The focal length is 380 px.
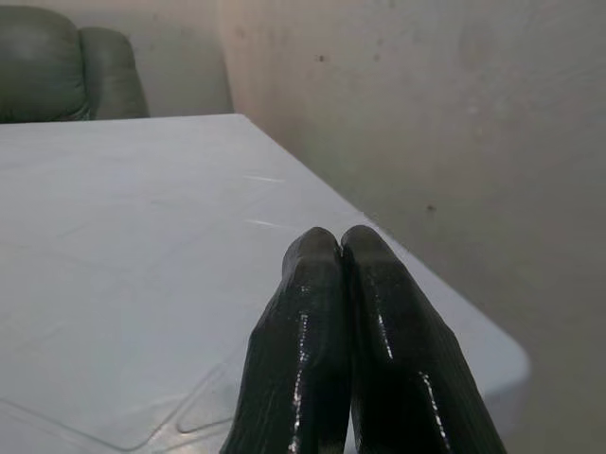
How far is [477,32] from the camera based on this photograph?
44.1 cm

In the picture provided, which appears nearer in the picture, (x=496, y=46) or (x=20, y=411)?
(x=20, y=411)

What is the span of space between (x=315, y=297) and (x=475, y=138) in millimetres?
470

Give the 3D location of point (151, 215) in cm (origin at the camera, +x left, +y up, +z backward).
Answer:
(15.9, 0.8, -40.1)

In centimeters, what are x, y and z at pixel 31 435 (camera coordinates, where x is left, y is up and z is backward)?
(13.3, -10.4, -18.8)

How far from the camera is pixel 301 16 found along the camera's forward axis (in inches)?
33.20

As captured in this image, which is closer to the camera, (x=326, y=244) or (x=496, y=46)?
(x=326, y=244)

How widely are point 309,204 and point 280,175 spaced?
9.7cm

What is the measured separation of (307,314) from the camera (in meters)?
0.063

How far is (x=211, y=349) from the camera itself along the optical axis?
0.777ft

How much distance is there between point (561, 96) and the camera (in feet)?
1.201

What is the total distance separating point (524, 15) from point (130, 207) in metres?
0.455

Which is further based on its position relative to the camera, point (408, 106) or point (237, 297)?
point (408, 106)

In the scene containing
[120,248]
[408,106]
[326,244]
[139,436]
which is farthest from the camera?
[408,106]

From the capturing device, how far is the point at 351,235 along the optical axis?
9.4 cm

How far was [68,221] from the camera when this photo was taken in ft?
1.274

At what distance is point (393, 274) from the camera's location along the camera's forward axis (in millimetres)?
72

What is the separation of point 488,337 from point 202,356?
0.178m

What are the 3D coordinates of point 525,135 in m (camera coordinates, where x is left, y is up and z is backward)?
(-0.236, 0.093, -0.410)

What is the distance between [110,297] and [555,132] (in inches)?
16.81

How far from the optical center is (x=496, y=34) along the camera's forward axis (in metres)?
0.420

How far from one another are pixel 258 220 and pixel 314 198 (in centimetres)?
7.9

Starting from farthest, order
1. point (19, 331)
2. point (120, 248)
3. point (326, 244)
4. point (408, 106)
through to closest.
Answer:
point (408, 106) → point (120, 248) → point (19, 331) → point (326, 244)
